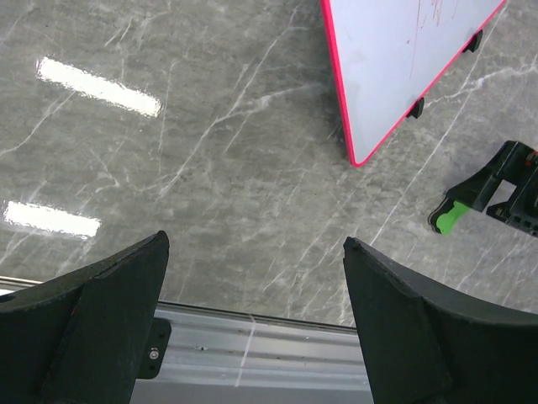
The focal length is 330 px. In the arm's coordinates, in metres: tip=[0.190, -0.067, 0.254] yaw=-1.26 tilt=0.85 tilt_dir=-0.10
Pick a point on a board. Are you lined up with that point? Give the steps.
Board: pixel (391, 46)
Going straight down, the gripper lands at: (174, 195)
Error right in the picture: about 0.203 m
Error up in the picture: about 0.157 m
Picture right, in the arm's axes = (cos(yaw), sin(yaw)) = (cos(-1.26), sin(-1.26)) = (0.306, -0.952)
Picture up, in the arm's axes = (-sin(yaw), cos(yaw)) = (0.952, 0.306)
Move = error right * picture right + error up * picture up = 0.203 * (0.306, -0.952) + 0.157 * (0.952, 0.306) = (0.212, -0.145) m
Goal = tip + move = (0.190, -0.067) + (0.212, -0.145) = (0.402, -0.212) m
Distance to move = sqrt(0.212^2 + (-0.145)^2) = 0.257 m
Lined up (within 0.02 m)? 0.257 >= 0.02, so no
